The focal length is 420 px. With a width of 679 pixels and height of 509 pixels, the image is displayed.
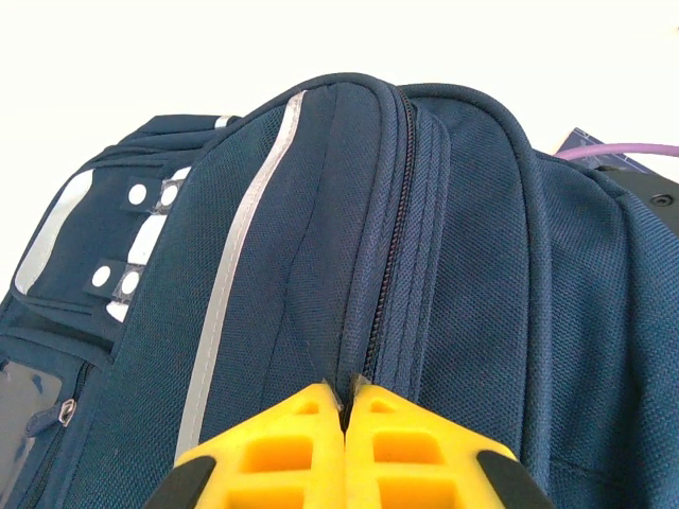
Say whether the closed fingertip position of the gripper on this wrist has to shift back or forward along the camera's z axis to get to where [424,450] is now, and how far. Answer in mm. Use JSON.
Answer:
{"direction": "back", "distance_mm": 22}

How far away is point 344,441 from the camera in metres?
0.068

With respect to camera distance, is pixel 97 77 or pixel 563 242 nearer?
pixel 563 242

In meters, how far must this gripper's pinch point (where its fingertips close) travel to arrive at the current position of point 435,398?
0.025

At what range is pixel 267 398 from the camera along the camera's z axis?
0.121 metres

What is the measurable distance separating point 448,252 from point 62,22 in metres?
0.487

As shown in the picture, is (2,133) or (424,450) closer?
(424,450)

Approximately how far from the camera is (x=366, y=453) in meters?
0.064

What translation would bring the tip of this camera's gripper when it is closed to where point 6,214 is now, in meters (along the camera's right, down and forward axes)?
(-0.331, -0.074, 0.314)

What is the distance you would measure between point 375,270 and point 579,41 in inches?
25.68

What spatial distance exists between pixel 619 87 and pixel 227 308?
0.625 metres

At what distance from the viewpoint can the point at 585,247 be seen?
0.439 feet

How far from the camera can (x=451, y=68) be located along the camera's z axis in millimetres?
541

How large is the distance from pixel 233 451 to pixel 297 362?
0.056 metres

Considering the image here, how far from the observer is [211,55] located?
0.490 m

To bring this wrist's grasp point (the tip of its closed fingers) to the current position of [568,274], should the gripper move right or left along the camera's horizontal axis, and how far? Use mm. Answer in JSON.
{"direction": "right", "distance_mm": 70}

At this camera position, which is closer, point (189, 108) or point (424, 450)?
point (424, 450)

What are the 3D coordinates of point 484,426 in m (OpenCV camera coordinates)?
(0.034, 0.041, 0.098)

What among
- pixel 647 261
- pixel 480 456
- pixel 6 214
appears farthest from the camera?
pixel 6 214

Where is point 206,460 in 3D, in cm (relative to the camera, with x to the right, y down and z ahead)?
(-2.0, 3.1, 6.2)

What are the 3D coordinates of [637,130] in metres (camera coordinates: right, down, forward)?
(0.370, -0.153, 0.514)

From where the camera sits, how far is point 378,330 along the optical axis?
0.103 m

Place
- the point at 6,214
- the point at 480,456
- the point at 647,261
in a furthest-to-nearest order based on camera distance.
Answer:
1. the point at 6,214
2. the point at 647,261
3. the point at 480,456

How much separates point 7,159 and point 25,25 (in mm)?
135

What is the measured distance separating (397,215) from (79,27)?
18.64 inches

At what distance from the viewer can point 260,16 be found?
465 millimetres

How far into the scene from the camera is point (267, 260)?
13.7 centimetres
